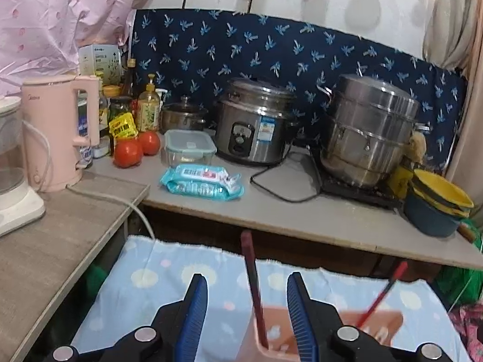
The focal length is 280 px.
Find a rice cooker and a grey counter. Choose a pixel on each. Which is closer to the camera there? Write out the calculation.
Rice cooker: at (255, 124), depth ≈ 83.4 cm
Grey counter: at (292, 211), depth ≈ 71.0 cm
Depths: 71.0 < 83.4
Answer: grey counter
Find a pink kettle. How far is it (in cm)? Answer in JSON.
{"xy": [56, 133], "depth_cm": 48.1}
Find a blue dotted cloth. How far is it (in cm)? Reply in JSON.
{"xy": [172, 271], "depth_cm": 47.0}
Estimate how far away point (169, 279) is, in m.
0.451
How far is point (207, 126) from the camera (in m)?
1.084
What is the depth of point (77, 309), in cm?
37.9
